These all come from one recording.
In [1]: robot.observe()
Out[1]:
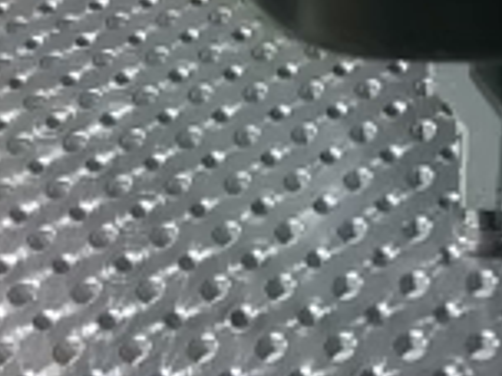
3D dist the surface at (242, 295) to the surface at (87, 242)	2.3 inches
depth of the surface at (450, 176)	12.4 inches
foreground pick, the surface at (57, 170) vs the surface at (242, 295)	The surface at (242, 295)
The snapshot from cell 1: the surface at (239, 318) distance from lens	11.9 inches
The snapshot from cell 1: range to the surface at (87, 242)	13.1 inches
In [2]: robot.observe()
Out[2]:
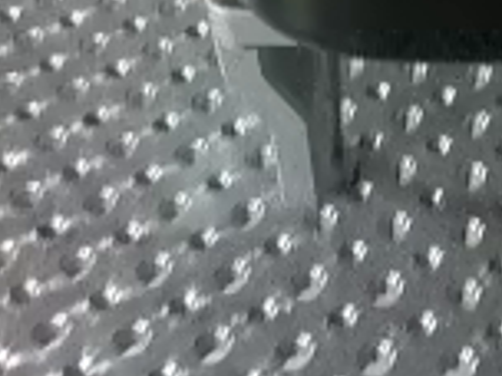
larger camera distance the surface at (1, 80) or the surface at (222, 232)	The surface at (1, 80)
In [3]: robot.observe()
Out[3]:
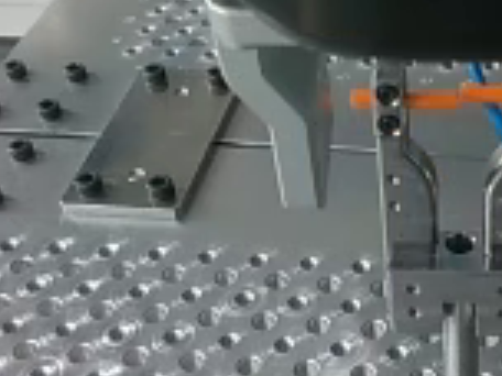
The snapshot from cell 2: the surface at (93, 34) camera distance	12.9 inches
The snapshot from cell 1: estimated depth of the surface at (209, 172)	13.3 inches
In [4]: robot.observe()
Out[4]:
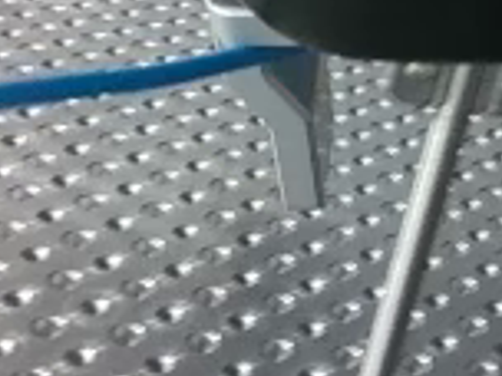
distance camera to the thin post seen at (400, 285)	8.6 inches
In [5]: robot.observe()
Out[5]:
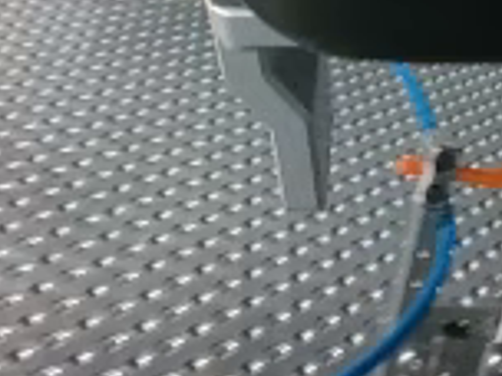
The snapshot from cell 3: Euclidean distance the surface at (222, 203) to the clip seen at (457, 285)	8.7 inches
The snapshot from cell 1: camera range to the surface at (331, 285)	11.8 inches
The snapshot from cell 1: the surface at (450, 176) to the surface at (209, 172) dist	3.1 inches
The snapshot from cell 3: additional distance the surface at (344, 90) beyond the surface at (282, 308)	3.8 inches
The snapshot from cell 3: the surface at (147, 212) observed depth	16.4 inches
